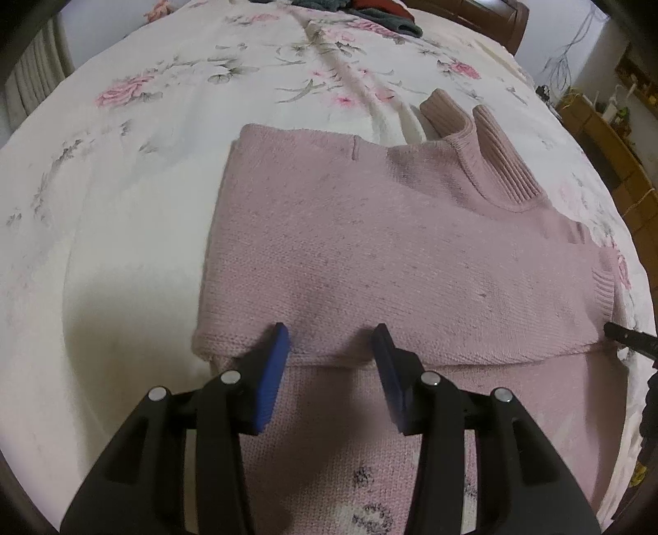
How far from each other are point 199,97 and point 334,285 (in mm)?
244

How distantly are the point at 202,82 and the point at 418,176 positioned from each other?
0.268 meters

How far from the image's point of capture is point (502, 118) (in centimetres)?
32.4

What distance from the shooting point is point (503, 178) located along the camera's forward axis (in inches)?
9.09

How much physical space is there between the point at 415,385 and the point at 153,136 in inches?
10.00

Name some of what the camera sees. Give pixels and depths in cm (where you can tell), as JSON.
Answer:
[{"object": "wooden headboard", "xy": [494, 16]}, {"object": "pink knit sweater", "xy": [369, 246], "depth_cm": 14.5}, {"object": "floral bedspread", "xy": [144, 165], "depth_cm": 14.1}]

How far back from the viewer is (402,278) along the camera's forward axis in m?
0.140

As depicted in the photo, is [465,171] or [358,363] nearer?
[358,363]

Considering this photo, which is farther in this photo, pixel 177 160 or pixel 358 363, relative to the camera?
pixel 177 160

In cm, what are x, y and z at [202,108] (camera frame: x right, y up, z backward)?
(-12.3, 15.7, -18.4)

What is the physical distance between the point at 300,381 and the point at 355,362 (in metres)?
0.027

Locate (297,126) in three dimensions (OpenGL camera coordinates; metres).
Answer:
(-0.029, 0.127, -0.196)

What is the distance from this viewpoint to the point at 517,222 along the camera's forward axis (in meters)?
0.199

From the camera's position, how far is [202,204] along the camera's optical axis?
0.444 ft

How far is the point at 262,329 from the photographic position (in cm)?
11.0

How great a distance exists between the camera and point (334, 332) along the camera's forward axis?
0.118 meters

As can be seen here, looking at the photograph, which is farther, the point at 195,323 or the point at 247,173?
the point at 247,173

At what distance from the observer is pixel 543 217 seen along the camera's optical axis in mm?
213
